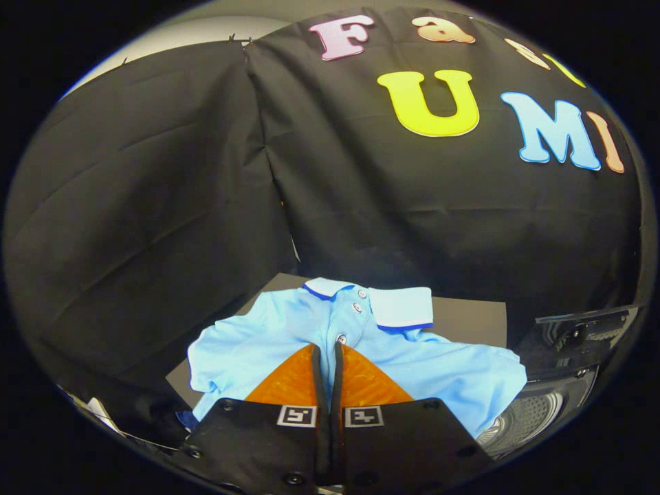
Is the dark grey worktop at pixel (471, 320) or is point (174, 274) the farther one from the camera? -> point (174, 274)
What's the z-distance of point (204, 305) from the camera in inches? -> 25.2
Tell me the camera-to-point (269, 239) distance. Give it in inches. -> 31.6
